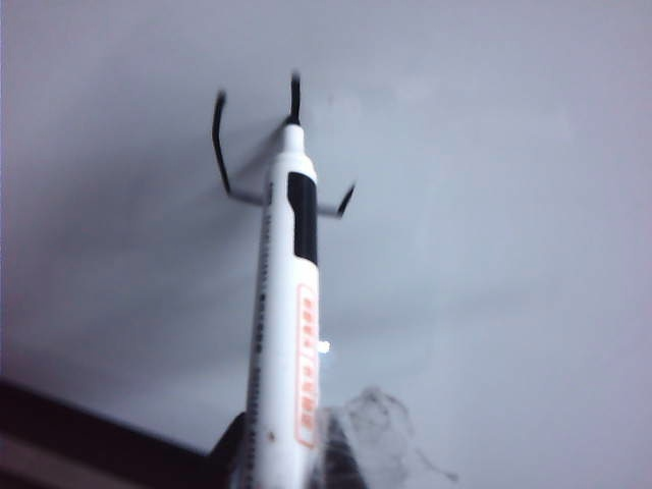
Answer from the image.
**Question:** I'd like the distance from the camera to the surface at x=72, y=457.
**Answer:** It's roughly 35.2 centimeters from the lens.

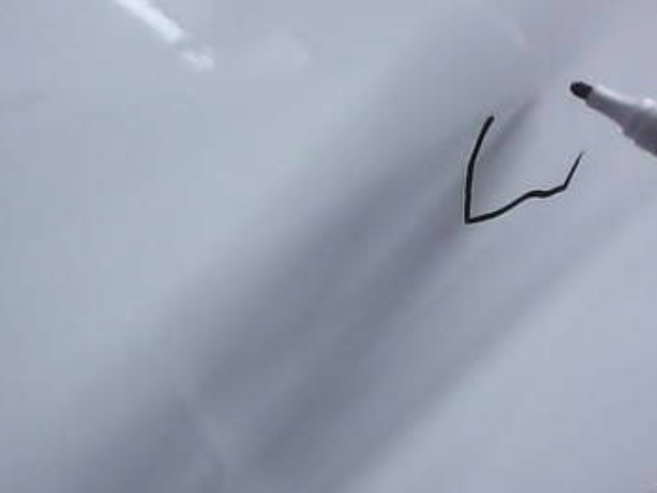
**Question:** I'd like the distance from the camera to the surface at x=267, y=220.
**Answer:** It's roughly 26.5 centimeters from the lens.

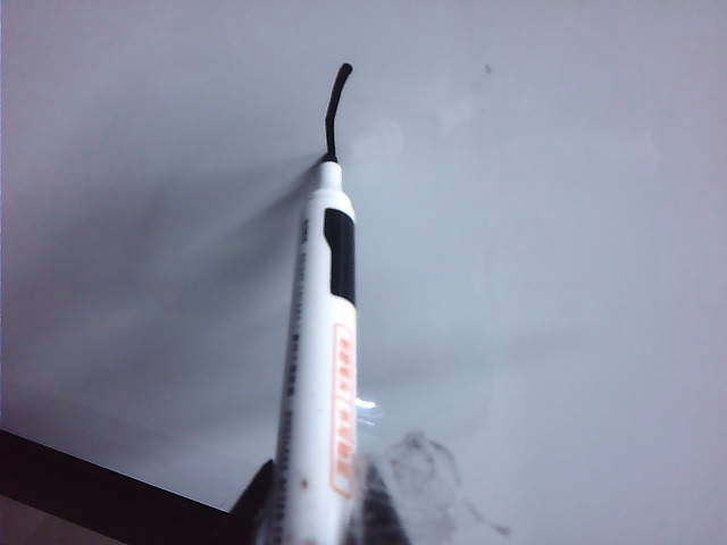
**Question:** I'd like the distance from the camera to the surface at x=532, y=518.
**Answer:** It's roughly 23.7 centimeters from the lens.

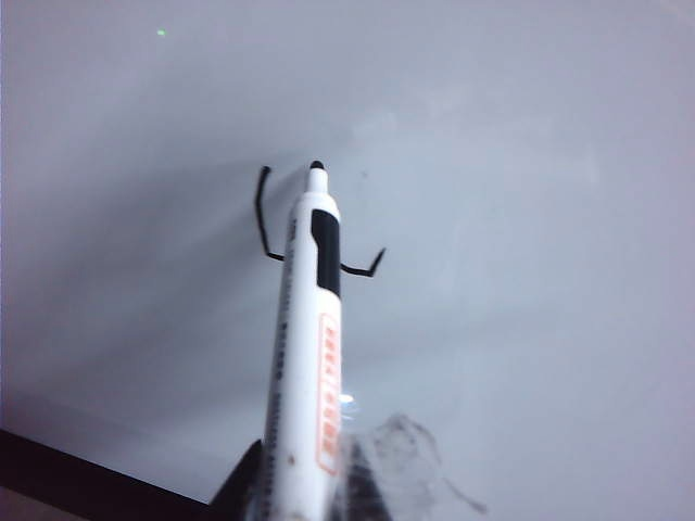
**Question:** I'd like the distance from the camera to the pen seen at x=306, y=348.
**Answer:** It's roughly 10.4 centimeters from the lens.

